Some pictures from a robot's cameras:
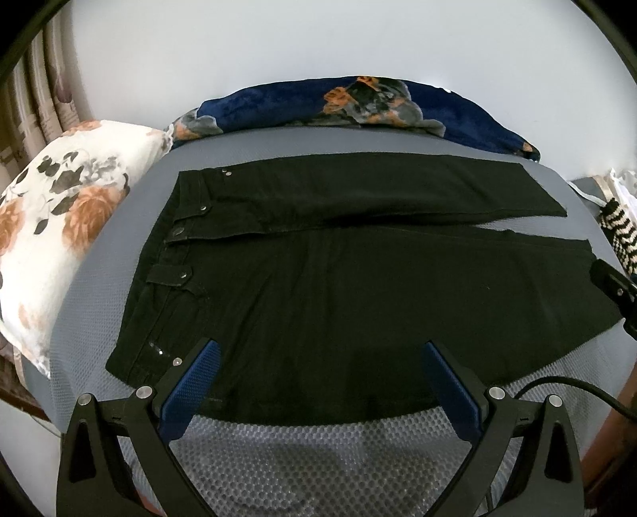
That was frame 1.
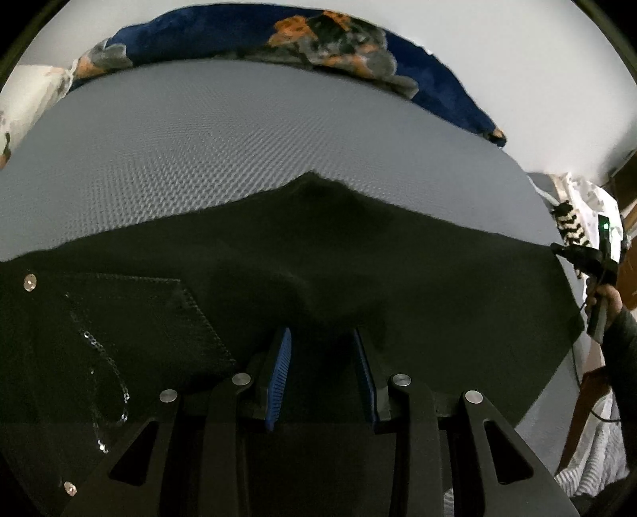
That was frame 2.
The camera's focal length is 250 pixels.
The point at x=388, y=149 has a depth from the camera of 27.7cm.
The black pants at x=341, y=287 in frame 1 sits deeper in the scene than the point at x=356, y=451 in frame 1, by 8.3cm.
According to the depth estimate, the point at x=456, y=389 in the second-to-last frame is 7.2cm from the camera.
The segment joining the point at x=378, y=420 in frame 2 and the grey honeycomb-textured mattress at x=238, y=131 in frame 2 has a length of 25.9cm.
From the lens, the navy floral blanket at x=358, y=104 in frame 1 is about 44.7cm away.
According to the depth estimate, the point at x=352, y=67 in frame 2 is 31.9cm from the camera.
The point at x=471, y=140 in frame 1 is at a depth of 44.4cm.
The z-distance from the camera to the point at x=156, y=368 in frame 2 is 9.2cm.
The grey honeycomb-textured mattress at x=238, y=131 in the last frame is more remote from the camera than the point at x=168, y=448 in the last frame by 17.1cm.
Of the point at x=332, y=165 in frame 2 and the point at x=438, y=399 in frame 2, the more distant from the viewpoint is the point at x=332, y=165 in frame 2.
